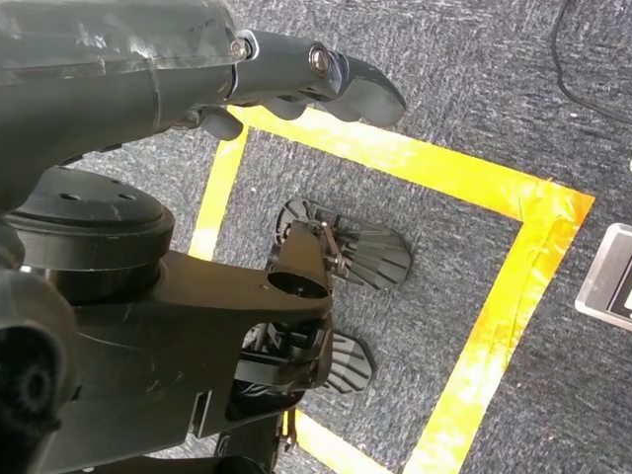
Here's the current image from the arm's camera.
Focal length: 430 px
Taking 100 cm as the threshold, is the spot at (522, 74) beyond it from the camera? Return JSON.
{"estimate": false}
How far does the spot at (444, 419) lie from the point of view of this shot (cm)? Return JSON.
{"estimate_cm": 52.8}
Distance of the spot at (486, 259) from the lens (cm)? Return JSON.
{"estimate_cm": 49.2}
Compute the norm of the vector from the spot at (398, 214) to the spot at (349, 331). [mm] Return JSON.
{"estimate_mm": 171}
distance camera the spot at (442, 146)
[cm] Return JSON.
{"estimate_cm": 50.7}
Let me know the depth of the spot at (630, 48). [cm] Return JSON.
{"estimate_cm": 41.9}
